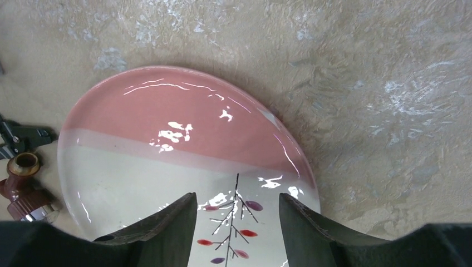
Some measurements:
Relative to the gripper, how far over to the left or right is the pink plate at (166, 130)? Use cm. Left: 5.0 cm.
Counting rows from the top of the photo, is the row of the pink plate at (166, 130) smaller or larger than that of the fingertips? Smaller.
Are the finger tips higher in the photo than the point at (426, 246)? Yes.
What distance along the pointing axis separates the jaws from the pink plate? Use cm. 4.7 cm.
